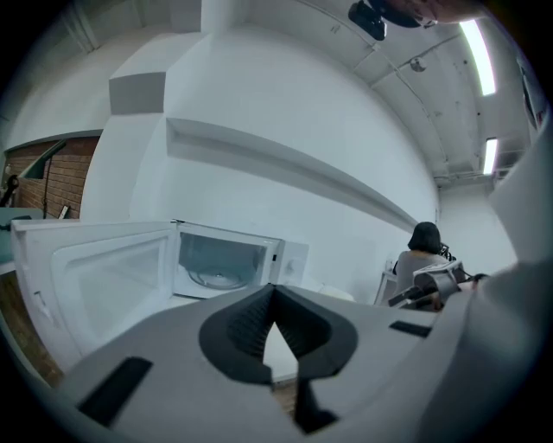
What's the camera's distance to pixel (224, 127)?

The camera is 53.3 cm from pixel (224, 127).

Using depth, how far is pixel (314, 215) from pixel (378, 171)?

That's roughly 71.3 cm.

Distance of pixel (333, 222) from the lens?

Looks like 93.8 cm.

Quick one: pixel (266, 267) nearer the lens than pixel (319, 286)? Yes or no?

yes

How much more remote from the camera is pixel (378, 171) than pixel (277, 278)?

Estimated 50.4 cm.

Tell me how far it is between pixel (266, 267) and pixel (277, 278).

5.1 cm or so.

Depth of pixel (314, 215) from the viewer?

That's 88.1 cm.

